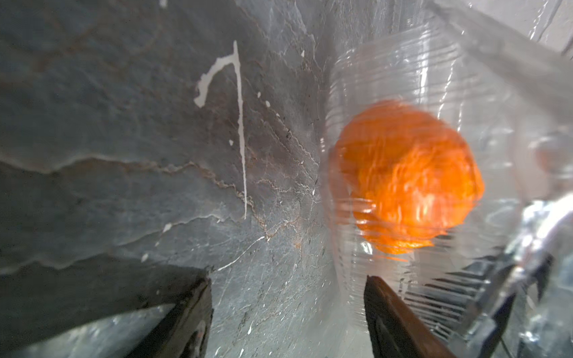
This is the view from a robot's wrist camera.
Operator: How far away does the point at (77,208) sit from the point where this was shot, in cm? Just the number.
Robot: 5.2
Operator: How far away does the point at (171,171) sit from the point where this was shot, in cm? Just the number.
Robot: 6.9
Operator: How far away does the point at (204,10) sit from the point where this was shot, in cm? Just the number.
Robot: 6.3
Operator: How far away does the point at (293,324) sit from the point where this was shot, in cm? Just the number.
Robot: 21.7
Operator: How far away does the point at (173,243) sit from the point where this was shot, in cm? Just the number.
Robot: 7.7
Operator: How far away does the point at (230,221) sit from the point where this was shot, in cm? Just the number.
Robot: 9.9
